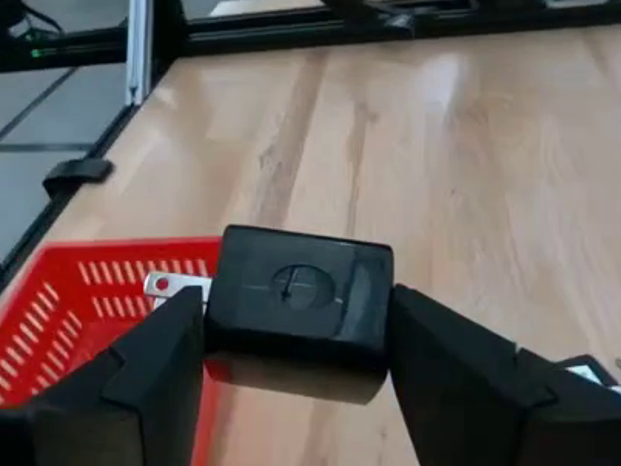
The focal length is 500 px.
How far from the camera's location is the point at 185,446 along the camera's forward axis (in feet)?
0.275

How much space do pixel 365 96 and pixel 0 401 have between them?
35.1 cm

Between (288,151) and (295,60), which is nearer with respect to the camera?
(288,151)

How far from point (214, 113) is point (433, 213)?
0.227 m

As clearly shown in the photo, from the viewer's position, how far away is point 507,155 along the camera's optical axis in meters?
0.360

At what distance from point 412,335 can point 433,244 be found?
22.0 cm

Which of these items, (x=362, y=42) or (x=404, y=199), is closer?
(x=404, y=199)

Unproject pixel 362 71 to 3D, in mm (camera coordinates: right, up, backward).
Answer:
(47, 149, -472)

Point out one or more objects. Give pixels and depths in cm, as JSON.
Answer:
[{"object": "black block", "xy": [299, 293], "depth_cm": 10.4}]

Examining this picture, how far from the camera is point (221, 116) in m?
0.444

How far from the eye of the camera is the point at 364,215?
1.079 feet

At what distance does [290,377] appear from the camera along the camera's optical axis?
0.343ft

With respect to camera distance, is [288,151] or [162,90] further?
[162,90]

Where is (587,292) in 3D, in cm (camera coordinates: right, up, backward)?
(13.7, -3.0, -27.2)

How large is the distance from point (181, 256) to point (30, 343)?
0.087m

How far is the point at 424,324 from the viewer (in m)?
0.089

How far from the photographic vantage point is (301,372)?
102 mm

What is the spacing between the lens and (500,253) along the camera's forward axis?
0.296 meters
